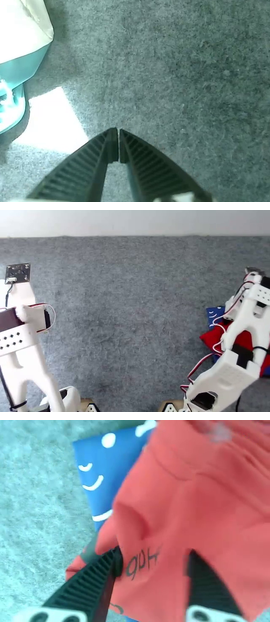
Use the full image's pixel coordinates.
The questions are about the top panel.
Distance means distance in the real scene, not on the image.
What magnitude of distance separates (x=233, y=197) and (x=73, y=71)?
0.236m

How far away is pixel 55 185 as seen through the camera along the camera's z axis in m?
0.085

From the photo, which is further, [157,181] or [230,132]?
[230,132]

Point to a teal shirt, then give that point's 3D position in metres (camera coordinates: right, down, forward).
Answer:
(0, 108), at (-0.147, 0.008, 0.238)

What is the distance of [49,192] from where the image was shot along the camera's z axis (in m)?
0.081

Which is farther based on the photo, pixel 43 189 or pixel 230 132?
pixel 230 132

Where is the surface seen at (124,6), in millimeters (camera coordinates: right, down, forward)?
(-11, -106, 244)

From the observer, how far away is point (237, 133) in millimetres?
251

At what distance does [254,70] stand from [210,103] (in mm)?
59

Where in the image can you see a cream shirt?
(4, 20)

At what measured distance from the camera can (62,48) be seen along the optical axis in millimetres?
249

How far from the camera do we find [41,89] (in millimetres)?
254

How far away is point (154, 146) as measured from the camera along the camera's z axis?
25.5 centimetres

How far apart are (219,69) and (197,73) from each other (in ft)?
0.079

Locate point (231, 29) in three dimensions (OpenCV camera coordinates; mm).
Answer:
(106, -78, 243)

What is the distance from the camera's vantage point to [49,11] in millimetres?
247

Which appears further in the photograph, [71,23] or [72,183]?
[71,23]

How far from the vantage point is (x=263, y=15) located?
0.241 meters

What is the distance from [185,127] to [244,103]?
7.0 cm
